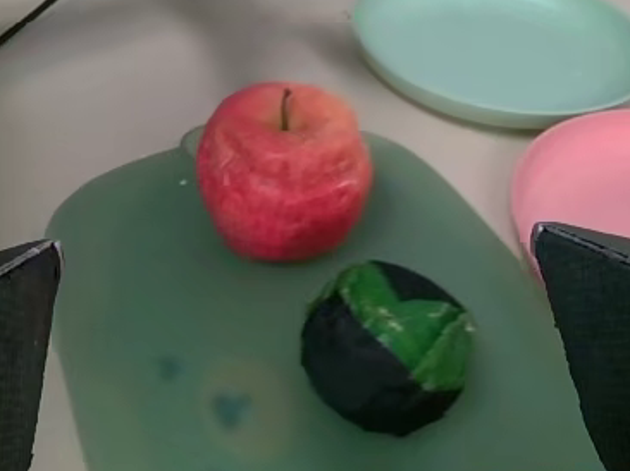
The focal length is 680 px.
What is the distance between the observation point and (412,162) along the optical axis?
1.226 feet

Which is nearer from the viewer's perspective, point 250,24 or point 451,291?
point 451,291

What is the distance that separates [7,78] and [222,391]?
0.252 metres

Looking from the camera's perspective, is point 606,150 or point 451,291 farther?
point 606,150

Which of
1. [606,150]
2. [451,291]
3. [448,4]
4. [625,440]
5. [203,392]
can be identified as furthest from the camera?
[448,4]

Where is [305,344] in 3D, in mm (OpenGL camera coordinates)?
(-4, -40, -250)

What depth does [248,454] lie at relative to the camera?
249 millimetres

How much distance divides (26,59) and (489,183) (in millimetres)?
289

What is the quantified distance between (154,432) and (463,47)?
333mm

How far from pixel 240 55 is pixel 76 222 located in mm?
174

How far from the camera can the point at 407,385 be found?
9.20 inches

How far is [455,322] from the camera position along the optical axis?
0.813 ft

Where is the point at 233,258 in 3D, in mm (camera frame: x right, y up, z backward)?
(-38, -11, -313)

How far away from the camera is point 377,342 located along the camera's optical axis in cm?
23.3

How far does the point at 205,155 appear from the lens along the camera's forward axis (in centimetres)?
28.4

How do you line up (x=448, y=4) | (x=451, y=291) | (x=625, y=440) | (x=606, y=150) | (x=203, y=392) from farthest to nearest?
1. (x=448, y=4)
2. (x=606, y=150)
3. (x=451, y=291)
4. (x=203, y=392)
5. (x=625, y=440)

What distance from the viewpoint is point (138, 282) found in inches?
11.71

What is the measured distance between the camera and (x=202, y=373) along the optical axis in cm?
27.0

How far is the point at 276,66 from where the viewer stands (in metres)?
0.431

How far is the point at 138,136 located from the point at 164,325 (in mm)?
129

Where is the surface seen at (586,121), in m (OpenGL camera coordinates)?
(0.149, 0.064, -0.394)

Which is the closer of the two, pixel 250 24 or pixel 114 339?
pixel 114 339

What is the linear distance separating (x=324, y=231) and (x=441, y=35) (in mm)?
243
